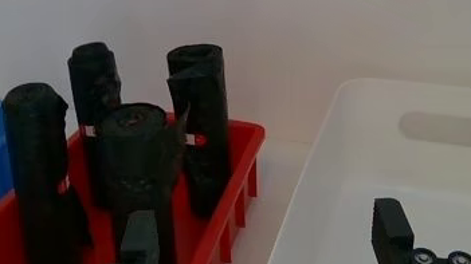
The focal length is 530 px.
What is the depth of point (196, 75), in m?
0.428
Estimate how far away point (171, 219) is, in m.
0.363
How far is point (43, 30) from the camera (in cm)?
66.5
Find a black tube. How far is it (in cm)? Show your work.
Pixel: (54, 220)
Endpoints: (14, 187), (68, 178)
Size in pixels = sqrt((68 - 14)^2 + (187 - 178)^2) = 55 px
Physical size: about 3.8 cm
Depth = focal length * physical size / size in pixels = 530 * 3.8 / 55 = 36.6 cm
